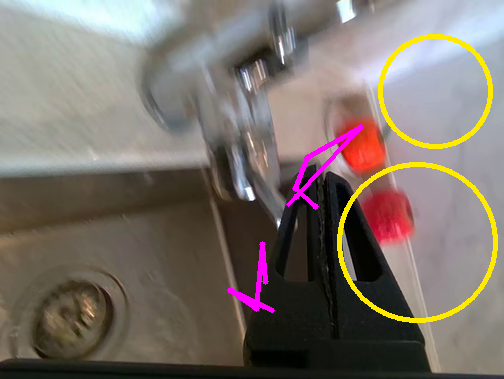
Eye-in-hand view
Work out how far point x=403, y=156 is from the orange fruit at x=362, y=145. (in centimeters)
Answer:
Approximately 9.7 cm.
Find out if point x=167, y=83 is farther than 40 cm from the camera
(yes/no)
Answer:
No.
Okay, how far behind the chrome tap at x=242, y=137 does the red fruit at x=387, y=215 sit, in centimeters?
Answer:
Approximately 23.0 cm.
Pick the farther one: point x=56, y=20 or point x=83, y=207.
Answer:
Point x=83, y=207.
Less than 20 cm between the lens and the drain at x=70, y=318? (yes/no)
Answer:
No.
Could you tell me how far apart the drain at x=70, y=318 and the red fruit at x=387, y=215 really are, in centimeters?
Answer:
Approximately 39.8 cm.
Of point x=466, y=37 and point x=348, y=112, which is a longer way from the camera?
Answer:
Point x=348, y=112.
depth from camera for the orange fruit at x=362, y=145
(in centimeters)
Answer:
Approximately 46.6 cm.
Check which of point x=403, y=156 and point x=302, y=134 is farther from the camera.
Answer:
Point x=403, y=156.
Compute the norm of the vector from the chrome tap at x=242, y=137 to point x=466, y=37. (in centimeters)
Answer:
Approximately 37.9 cm.
